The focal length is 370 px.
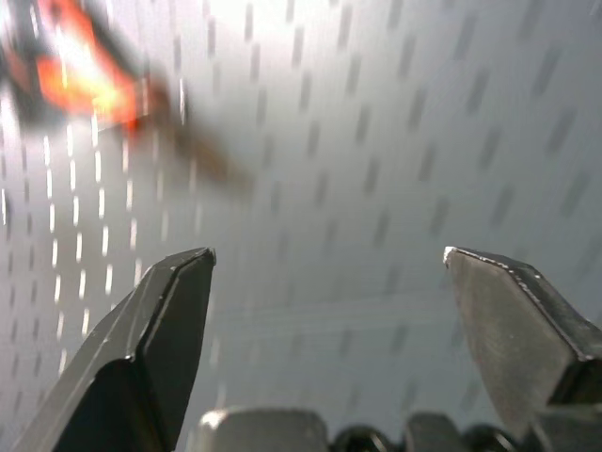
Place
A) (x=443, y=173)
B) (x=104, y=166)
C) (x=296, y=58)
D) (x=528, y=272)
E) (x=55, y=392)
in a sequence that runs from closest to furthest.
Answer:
1. (x=55, y=392)
2. (x=528, y=272)
3. (x=443, y=173)
4. (x=296, y=58)
5. (x=104, y=166)

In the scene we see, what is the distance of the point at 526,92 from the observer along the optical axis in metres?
0.157

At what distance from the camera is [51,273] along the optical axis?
254 millimetres

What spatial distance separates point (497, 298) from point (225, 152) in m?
0.164

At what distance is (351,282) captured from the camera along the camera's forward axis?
0.180 m

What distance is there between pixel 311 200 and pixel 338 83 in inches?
2.42

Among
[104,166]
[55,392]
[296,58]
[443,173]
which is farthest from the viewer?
[104,166]

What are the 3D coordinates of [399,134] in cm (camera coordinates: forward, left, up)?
(17.6, -4.7, 4.5)

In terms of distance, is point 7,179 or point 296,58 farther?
point 7,179

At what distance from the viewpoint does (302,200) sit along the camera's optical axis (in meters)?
0.191

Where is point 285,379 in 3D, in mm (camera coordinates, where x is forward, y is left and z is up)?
(189, 8, -77)

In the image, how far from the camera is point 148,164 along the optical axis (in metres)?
0.225

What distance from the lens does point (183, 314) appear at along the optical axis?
0.256ft

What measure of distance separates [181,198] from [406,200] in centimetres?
12.7

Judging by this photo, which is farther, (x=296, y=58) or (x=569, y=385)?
(x=296, y=58)

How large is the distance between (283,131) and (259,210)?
44 millimetres

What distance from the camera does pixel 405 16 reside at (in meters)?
0.179

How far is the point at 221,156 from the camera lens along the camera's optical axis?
20.9cm

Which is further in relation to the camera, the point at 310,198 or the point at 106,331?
the point at 310,198

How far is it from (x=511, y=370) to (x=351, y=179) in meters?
0.122

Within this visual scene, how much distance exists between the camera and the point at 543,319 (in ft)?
0.221

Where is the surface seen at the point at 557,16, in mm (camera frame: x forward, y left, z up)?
(154, -108, 89)
